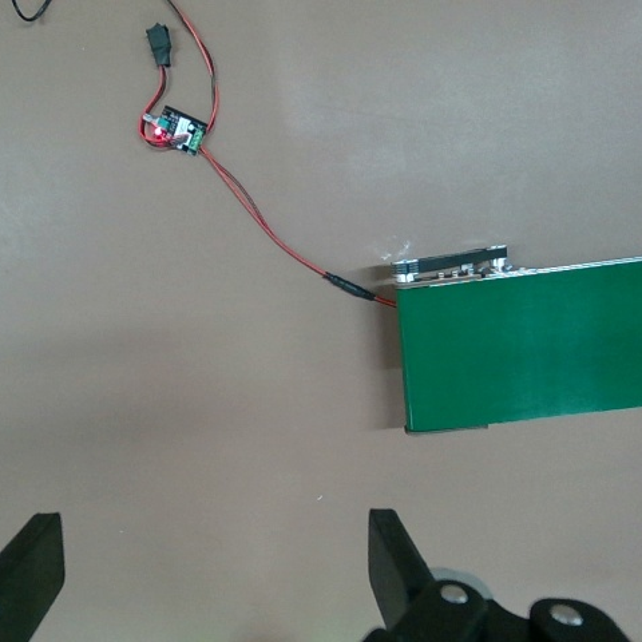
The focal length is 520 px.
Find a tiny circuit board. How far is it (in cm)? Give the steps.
Position in the image: (183, 127)
Edge pixels: (158, 119), (201, 141)
Apparent size = sqrt((201 - 158)^2 + (141 - 119)^2) = 48 px
Real size ≈ 5.0 cm
Distance from the camera = focal length * real size / apparent size = 520 * 5.0 / 48 = 54.2 cm
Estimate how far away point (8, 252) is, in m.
0.579
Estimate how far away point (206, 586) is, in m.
0.650
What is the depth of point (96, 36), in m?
0.532
